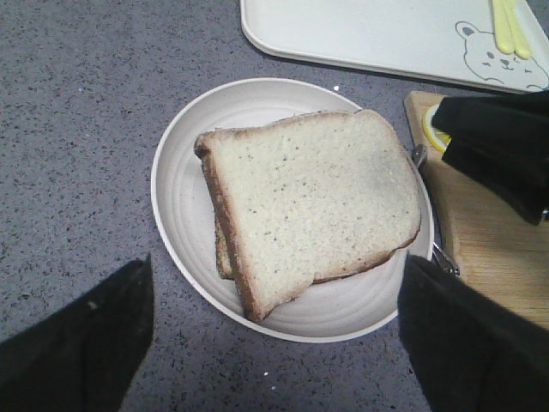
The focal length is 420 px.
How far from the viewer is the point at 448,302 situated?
0.274 ft

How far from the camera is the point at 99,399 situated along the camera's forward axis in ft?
0.266

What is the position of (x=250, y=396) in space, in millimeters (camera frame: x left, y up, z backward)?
(14, -116, -236)

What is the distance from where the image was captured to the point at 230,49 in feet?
1.210

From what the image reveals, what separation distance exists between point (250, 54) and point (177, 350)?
25.1cm

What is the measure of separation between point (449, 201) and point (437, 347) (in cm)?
26.7

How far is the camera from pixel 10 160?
0.872ft

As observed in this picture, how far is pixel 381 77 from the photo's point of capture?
0.406 meters

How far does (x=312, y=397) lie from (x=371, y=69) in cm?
28.6

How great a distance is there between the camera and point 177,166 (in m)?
0.286

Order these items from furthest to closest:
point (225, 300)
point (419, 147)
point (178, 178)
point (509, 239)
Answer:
point (419, 147)
point (509, 239)
point (178, 178)
point (225, 300)

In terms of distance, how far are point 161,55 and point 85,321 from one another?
303 mm

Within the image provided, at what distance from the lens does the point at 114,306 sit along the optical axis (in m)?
0.085

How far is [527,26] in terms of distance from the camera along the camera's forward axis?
20.64 inches

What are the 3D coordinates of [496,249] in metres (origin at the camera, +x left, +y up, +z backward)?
(-0.168, -0.047, -0.322)

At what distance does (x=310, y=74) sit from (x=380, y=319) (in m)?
0.222

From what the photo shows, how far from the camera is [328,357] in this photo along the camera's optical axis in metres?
0.261

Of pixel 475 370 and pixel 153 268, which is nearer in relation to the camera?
pixel 475 370

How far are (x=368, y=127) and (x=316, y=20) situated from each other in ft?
0.596

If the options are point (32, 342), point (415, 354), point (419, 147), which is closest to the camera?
point (32, 342)

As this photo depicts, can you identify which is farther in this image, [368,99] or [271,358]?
[368,99]

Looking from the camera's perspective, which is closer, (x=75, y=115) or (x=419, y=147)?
(x=75, y=115)

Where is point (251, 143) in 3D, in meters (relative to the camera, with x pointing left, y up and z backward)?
(0.014, 0.026, -0.253)
